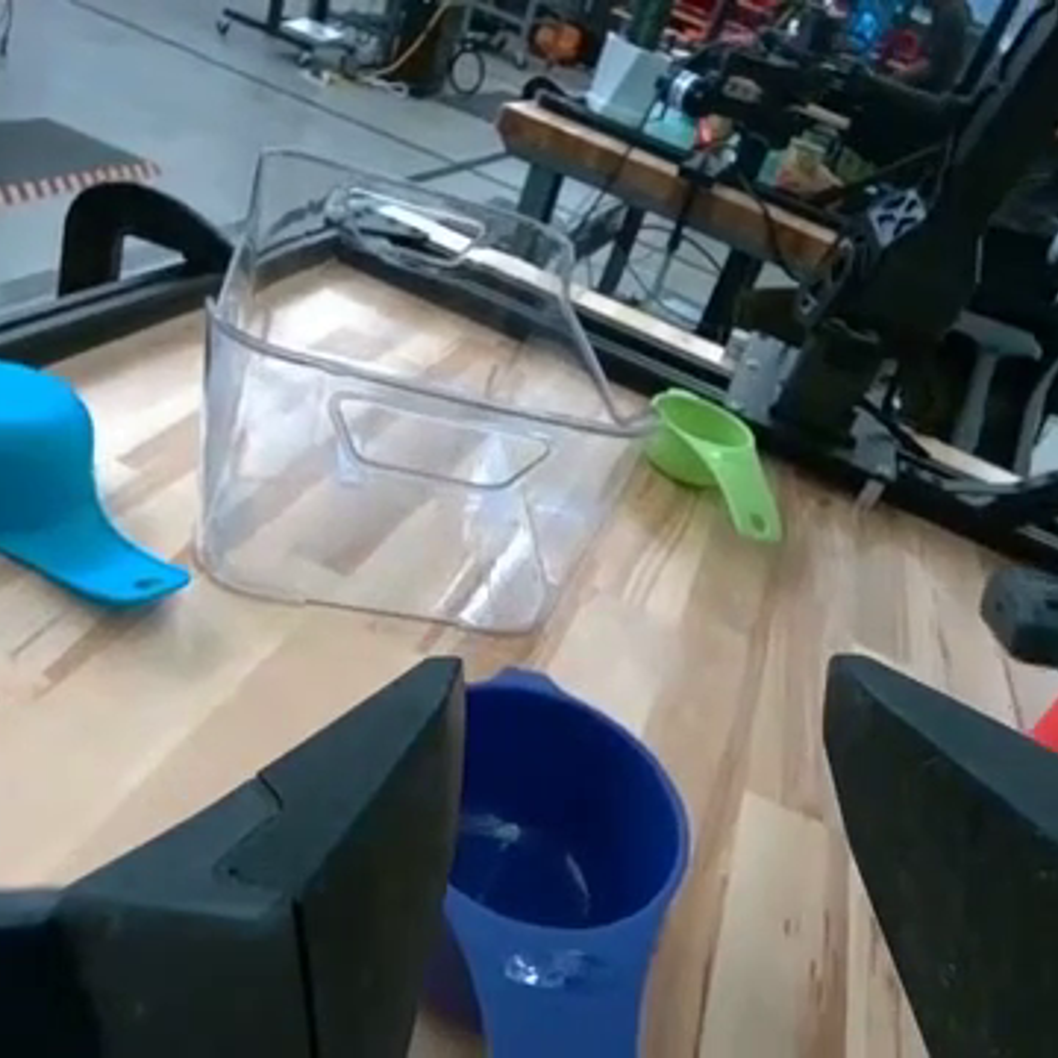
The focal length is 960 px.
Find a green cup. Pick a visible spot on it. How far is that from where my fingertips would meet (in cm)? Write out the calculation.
Where the fingertips would meet: at (659, 703), depth ≈ 11.0 cm
Green cup: at (703, 454), depth ≈ 55.1 cm
Ahead = object depth − fingertip depth = 55.1 − 11.0 = 44.1 cm
Right of the fingertips ≈ 6.7 cm
Down from the fingertips ≈ -6.7 cm
Straight-line distance = √(ahead² + right² + down²) = √(44.1² + 6.7² + (-6.7)²) = 45.1 cm
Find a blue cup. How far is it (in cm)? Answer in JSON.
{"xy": [574, 821], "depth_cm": 28.2}
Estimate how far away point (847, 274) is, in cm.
60.9
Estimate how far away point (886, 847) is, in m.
0.091
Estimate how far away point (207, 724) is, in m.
0.308
